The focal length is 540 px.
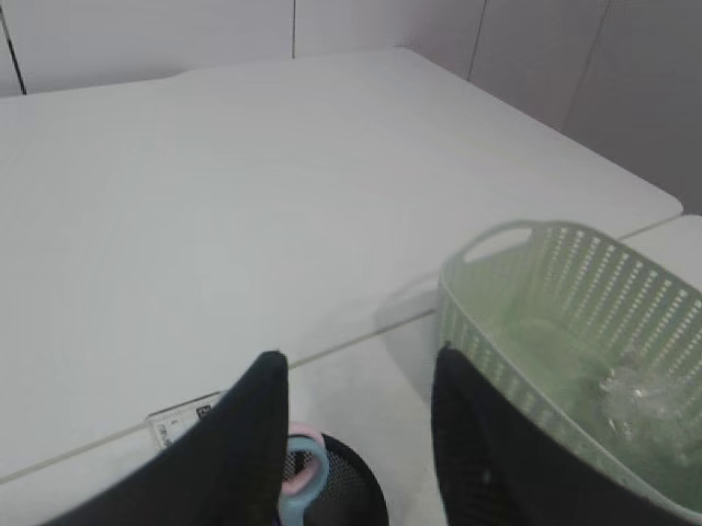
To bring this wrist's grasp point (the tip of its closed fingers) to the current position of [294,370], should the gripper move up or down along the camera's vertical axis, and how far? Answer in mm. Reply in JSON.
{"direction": "down", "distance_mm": 60}

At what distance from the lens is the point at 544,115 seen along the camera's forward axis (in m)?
1.277

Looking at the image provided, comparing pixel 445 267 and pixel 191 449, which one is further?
pixel 445 267

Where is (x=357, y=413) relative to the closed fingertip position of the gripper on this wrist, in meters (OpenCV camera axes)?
(0.001, 0.083, 0.249)

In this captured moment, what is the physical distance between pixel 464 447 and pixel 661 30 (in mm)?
1212

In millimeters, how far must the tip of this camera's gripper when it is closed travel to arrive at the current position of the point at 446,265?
247

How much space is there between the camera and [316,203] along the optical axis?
56.8cm

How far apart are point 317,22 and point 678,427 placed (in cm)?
76.5

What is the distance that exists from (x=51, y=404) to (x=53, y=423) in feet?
0.051

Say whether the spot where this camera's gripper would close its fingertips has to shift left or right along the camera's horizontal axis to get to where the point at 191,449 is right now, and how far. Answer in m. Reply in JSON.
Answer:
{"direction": "left", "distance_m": 0.026}

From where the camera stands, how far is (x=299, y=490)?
0.721 ft

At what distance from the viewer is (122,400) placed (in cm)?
36.4

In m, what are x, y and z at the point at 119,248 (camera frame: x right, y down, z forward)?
(-0.208, 0.002, 0.485)

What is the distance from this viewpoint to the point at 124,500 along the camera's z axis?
6.7 centimetres

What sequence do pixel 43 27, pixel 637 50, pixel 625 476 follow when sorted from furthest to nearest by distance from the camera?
pixel 637 50, pixel 43 27, pixel 625 476

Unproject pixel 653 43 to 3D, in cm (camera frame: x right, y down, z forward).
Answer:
(59.7, -40.1, 107.9)

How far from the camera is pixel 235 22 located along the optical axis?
32.58 inches

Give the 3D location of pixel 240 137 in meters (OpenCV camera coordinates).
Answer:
(-0.137, -0.134, 0.669)

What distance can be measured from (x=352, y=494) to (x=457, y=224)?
370mm

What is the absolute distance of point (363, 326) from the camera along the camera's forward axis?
43.3 centimetres

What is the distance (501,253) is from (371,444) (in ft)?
0.538

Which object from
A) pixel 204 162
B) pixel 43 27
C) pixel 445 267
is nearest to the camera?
pixel 445 267

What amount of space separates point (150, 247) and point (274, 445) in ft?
1.389

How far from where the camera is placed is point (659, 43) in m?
1.066

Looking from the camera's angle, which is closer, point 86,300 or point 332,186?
point 86,300

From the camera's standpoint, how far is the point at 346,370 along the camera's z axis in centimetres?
39.8

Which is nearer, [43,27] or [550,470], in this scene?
[550,470]
